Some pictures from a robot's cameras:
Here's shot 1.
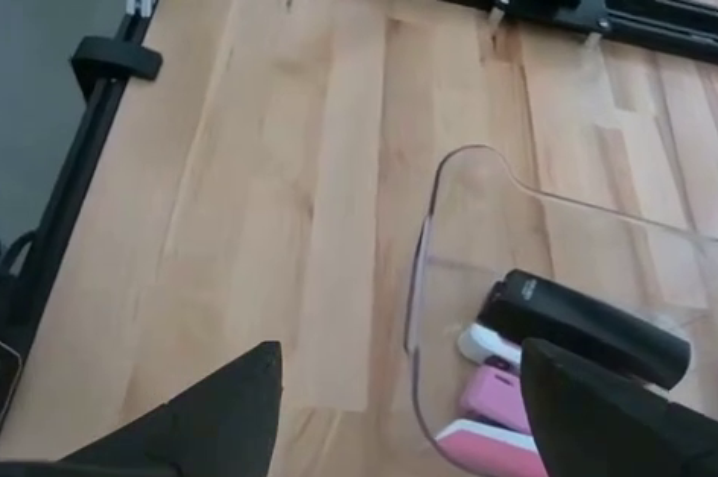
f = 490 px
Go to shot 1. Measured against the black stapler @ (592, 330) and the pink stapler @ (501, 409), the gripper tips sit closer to the pink stapler.
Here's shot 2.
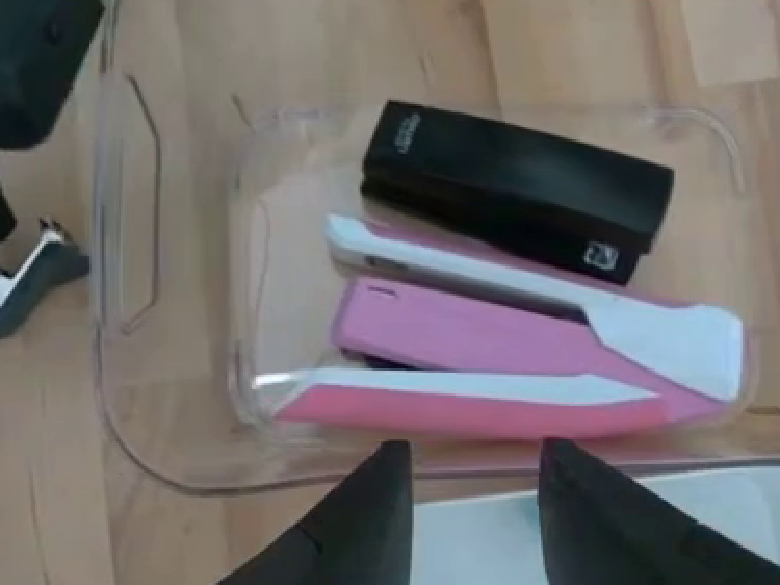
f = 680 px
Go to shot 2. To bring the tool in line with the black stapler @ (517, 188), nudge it right.
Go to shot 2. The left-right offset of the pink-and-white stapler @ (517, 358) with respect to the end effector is 1 inch right.
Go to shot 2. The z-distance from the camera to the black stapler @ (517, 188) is 10 inches.
